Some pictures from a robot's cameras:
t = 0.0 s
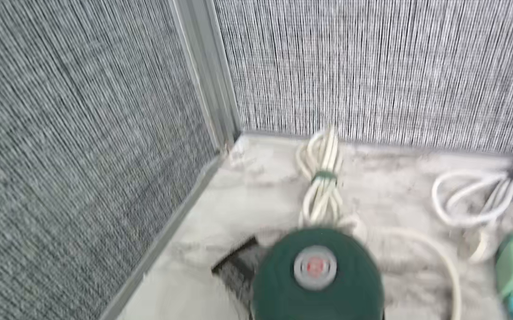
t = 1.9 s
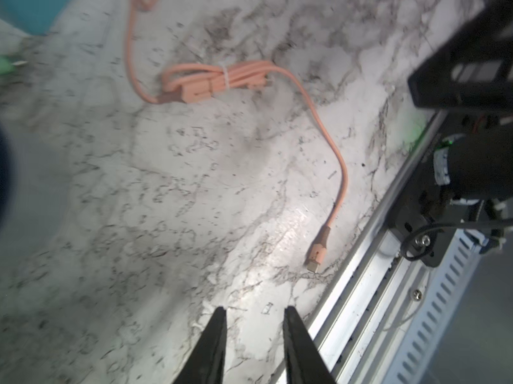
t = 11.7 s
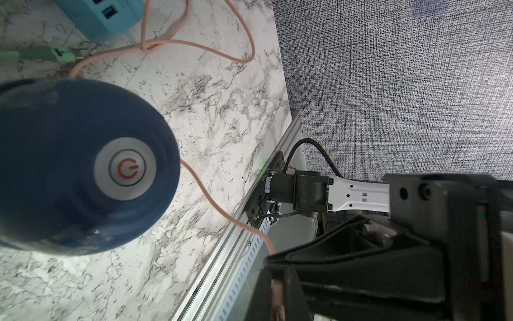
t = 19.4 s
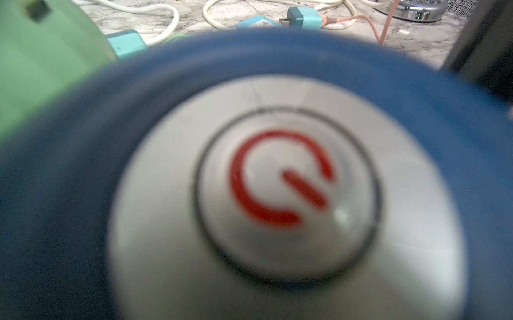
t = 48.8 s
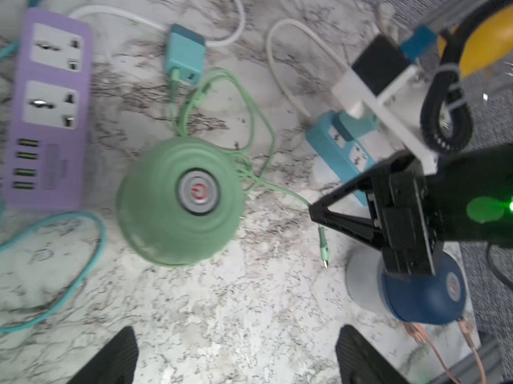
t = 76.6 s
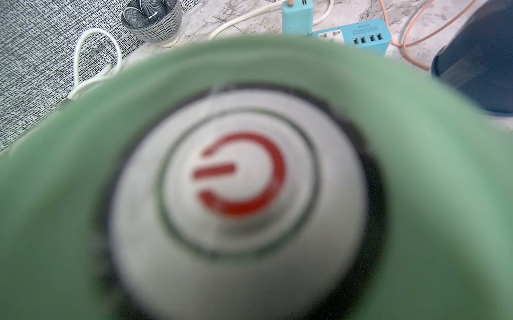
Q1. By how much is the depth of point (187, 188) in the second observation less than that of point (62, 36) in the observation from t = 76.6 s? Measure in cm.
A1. 18.5

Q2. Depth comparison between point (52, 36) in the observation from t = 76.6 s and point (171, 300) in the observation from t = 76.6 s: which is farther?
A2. point (52, 36) in the observation from t = 76.6 s

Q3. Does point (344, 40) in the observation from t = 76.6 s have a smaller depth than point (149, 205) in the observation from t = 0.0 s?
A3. yep

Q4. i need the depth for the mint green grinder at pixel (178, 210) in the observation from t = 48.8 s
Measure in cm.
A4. 13.7

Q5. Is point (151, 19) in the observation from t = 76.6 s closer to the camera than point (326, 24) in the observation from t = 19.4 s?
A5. nope

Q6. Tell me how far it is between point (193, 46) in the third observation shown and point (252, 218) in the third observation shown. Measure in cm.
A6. 30.6

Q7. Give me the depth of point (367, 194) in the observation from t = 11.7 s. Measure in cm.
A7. 36.5

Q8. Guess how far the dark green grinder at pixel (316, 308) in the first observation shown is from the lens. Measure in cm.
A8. 15.3

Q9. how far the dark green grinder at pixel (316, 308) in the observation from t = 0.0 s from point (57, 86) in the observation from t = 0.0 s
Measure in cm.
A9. 28.6

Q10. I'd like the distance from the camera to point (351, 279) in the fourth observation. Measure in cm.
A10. 7.6

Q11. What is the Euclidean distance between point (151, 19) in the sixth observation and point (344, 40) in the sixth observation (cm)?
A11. 35.5

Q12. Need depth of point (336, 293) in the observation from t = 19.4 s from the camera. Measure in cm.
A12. 8.9

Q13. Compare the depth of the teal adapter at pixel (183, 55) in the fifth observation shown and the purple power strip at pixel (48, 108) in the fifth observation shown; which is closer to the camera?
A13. purple power strip

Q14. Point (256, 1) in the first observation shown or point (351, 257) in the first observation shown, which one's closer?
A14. point (351, 257) in the first observation shown

